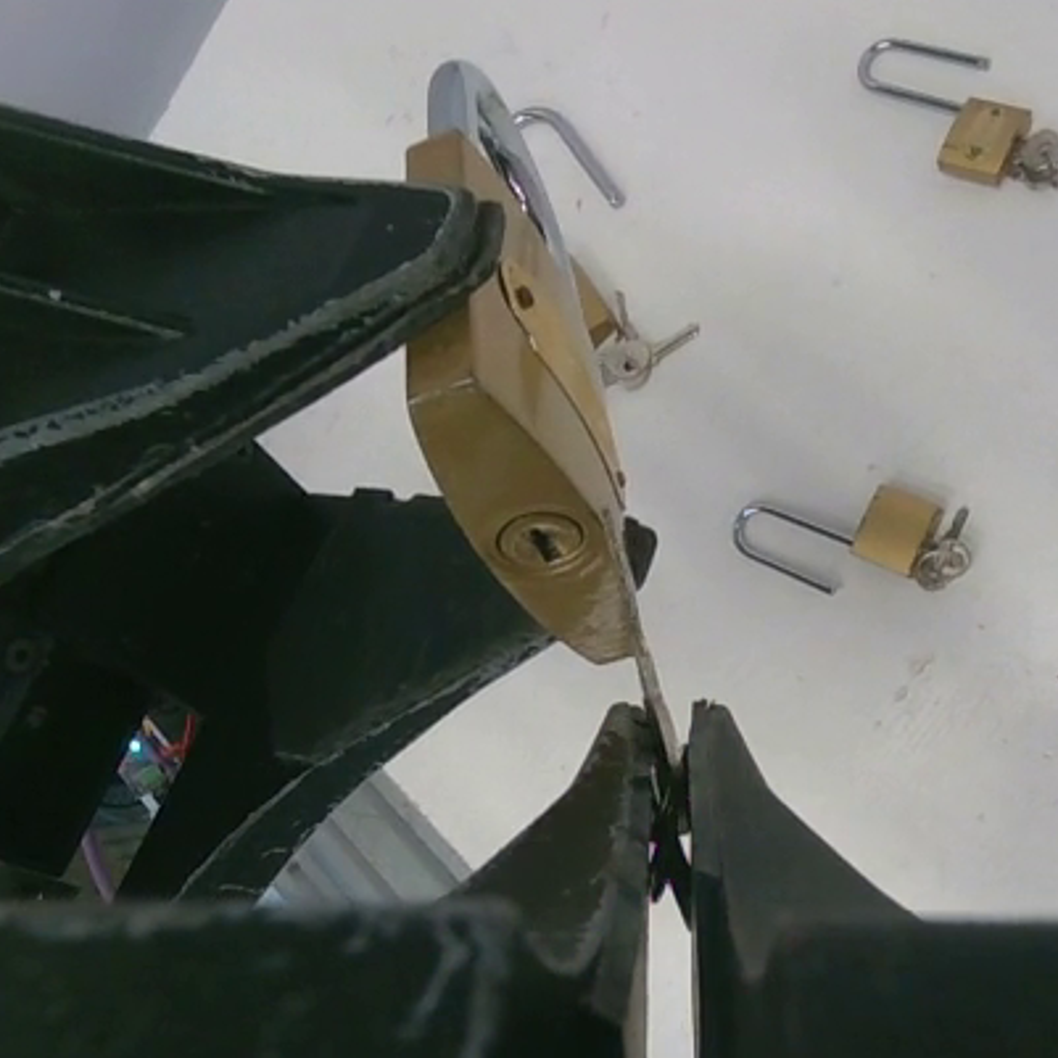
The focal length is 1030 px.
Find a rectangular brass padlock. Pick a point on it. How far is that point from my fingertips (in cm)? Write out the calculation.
Where the fingertips would meet: pixel (674, 723), depth ~ 14.9 cm
Rectangular brass padlock: pixel (988, 130), depth ~ 39.6 cm
Forward = object depth - fingertip depth = 39.6 - 14.9 = 24.7 cm
Right of the fingertips ~ 11.9 cm
Down from the fingertips ~ -20.0 cm
Straight-line distance = sqrt(forward**2 + right**2 + down**2) = sqrt(24.7**2 + 11.9**2 + (-20.0)**2) = 33.9 cm
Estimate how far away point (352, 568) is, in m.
0.197
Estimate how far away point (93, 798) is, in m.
0.189
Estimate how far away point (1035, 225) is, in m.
0.398
